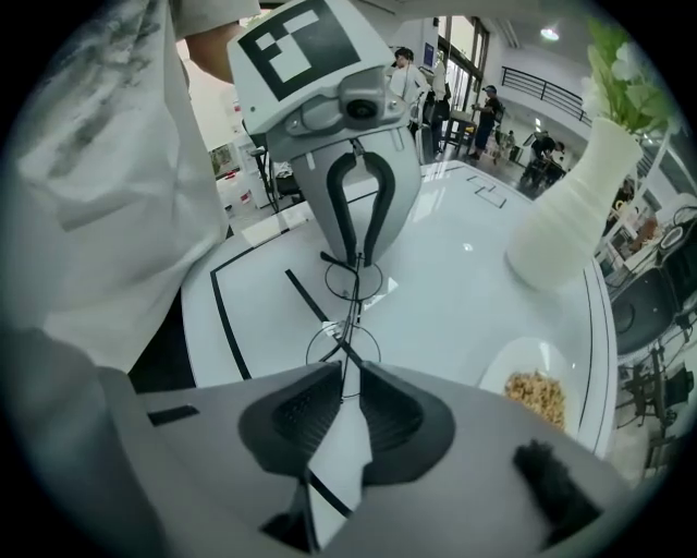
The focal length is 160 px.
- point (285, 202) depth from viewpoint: 162.5 centimetres
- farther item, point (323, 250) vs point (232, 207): point (232, 207)
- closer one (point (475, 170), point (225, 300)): point (225, 300)
